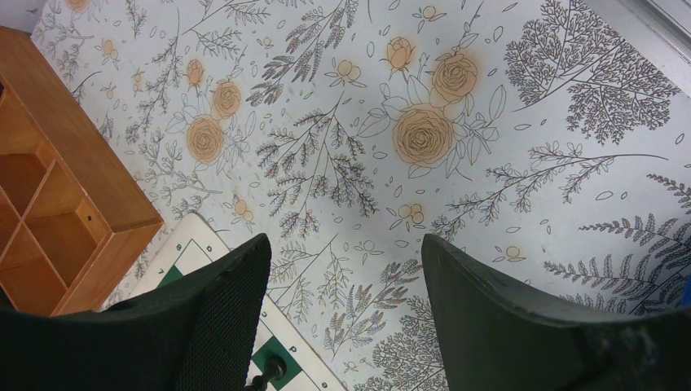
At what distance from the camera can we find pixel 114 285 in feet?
1.18

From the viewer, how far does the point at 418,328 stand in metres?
0.25

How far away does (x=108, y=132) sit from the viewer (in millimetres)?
337

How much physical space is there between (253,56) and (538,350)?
0.27 m

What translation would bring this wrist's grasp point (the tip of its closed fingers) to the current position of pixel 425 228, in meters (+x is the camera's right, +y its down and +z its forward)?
(0.052, 0.001, 0.087)

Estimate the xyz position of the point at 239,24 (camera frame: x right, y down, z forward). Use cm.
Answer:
(-8.4, -13.4, 26.9)

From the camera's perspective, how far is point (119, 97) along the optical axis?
326 mm

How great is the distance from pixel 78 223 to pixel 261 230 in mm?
220

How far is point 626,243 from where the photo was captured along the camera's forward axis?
0.20m

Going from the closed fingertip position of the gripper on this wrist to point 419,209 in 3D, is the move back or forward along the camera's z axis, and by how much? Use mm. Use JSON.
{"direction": "forward", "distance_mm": 87}

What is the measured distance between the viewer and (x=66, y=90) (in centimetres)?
34.9

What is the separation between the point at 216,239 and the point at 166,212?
61 millimetres

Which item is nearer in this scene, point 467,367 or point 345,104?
point 467,367

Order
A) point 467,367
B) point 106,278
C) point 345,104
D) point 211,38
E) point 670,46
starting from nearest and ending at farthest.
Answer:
1. point 467,367
2. point 670,46
3. point 345,104
4. point 211,38
5. point 106,278

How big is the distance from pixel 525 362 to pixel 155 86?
0.34 metres

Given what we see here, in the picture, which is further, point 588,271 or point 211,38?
point 211,38

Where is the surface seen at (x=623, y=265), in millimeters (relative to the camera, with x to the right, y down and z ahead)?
(156, 38, 197)

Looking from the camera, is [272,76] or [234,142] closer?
[272,76]

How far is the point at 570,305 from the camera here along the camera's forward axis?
0.08 metres

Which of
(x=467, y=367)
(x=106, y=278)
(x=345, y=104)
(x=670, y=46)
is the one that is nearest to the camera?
(x=467, y=367)

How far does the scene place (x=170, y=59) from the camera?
0.30 metres

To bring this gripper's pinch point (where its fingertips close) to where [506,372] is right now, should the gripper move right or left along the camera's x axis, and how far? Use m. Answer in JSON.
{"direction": "right", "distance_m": 0.033}

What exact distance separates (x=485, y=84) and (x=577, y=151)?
0.214 feet

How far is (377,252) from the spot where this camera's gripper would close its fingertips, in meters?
0.11

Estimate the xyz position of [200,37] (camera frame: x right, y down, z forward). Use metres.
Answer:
(-0.120, -0.132, 0.284)

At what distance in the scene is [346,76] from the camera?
24.3 cm

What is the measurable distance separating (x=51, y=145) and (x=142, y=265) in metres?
0.13
